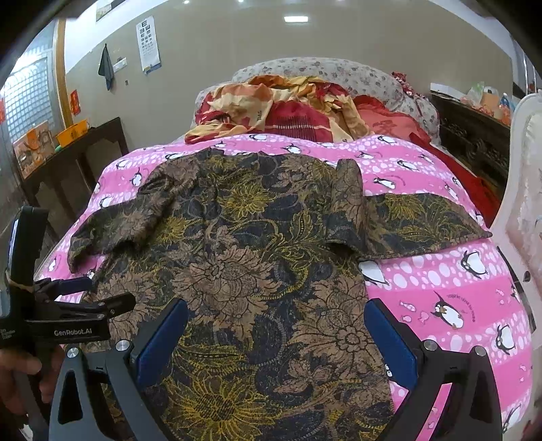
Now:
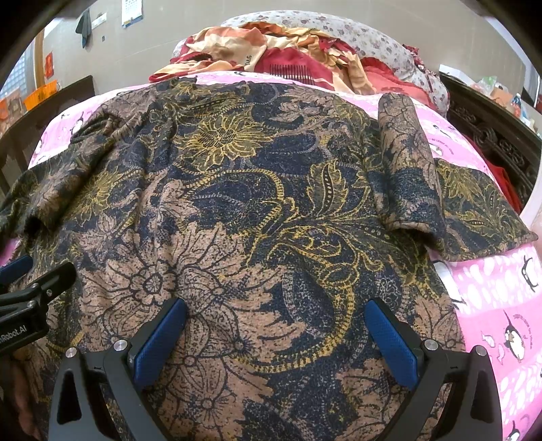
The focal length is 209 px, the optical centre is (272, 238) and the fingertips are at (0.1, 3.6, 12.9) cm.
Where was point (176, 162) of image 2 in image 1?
[222, 215]
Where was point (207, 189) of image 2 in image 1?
[240, 230]
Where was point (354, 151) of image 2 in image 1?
[319, 202]
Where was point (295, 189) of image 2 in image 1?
[283, 228]
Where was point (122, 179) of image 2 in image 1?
[191, 224]
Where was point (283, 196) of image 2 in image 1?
[277, 233]
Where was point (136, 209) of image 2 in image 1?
[203, 240]
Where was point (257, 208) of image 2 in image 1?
[265, 239]
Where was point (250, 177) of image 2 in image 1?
[262, 223]
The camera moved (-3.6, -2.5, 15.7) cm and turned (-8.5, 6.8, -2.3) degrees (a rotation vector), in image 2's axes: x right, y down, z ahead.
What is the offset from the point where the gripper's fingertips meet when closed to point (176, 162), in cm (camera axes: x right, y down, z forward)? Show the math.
Match in image 1: (222, 215)
Lens distortion: too large to triangulate
Estimated depth ≈ 16.0 cm
Right of the camera ≈ -8.4 cm
Down from the camera ≈ -6.6 cm
From the fingertips = (right, down, depth) - fingertips = (-8.4, -6.6, 16.0) - (0.1, 3.6, 12.9) = (-8.5, -10.2, 3.1) cm
Between the fingers? no
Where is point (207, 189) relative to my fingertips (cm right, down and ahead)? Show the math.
Match in image 1: (240, 230)
Lens distortion: small
Corrected for the turn = (240, 230) rotated by (8.5, -6.8, 2.3) degrees = (214, 196)
Shift in x = 214 - 207 = 7 px, too small to triangulate
Estimated depth ≈ 14.7 cm
Right of the camera ≈ -4.8 cm
Down from the camera ≈ -3.6 cm
From the fingertips = (right, down, depth) - fingertips = (-4.8, -3.6, 14.7) - (0.1, 3.6, 12.9) = (-4.9, -7.2, 1.8) cm
Between the fingers? no
